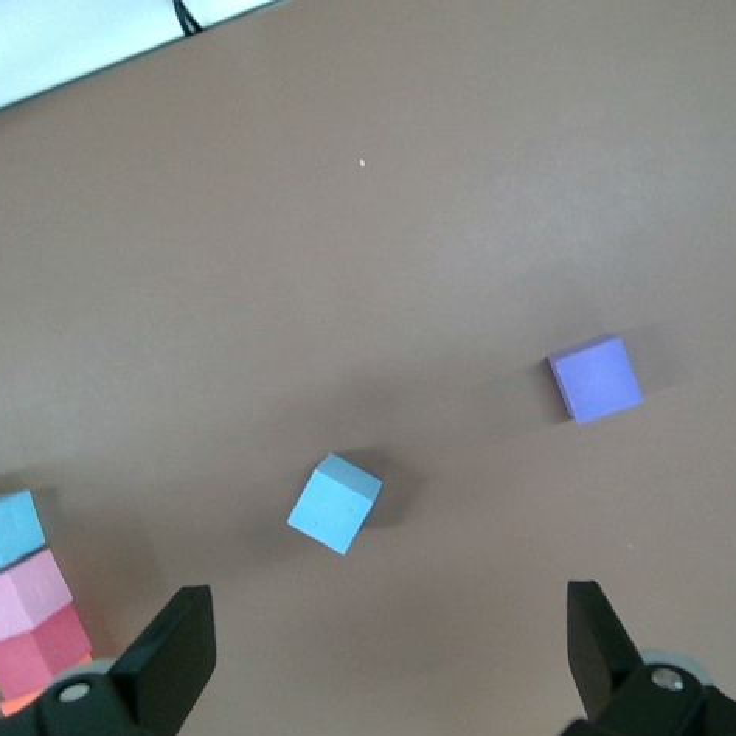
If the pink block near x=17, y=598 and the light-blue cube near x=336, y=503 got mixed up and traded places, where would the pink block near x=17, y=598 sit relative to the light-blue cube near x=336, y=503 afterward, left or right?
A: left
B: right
B
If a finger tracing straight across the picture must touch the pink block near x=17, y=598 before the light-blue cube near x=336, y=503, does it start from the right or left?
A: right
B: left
B
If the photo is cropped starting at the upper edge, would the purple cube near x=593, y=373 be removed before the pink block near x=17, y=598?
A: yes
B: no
A
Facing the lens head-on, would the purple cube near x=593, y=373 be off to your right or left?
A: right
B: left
B
